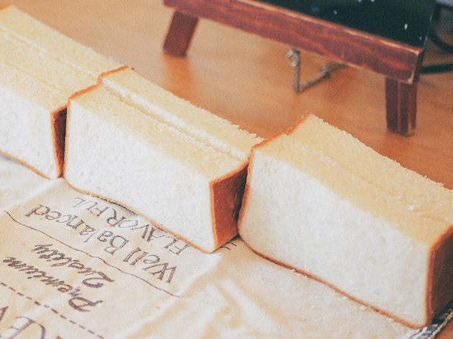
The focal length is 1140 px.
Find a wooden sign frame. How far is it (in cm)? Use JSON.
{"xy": [301, 39], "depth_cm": 74.2}
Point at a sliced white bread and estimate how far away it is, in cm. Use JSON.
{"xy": [348, 223], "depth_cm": 58.3}
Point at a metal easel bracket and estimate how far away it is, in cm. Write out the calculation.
Position in the image: (312, 81)
Edge pixels: (292, 70), (343, 67)
Size in pixels = √((343 - 292)² + (70 - 67)²) = 51 px
True size ≈ 3.5 cm
Distance from the camera = focal length · true size / size in pixels = 1140 · 3.5 / 51 = 78.2 cm
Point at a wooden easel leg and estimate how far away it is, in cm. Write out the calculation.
Position in the image: (400, 106)
Edge pixels: (399, 82), (403, 135)
Size in pixels = √((403 - 399)² + (135 - 82)²) = 53 px
True size ≈ 3.4 cm
Distance from the camera = focal length · true size / size in pixels = 1140 · 3.4 / 53 = 73.1 cm
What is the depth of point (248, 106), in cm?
76.2
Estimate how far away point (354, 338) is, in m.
0.577
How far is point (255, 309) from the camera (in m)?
0.587
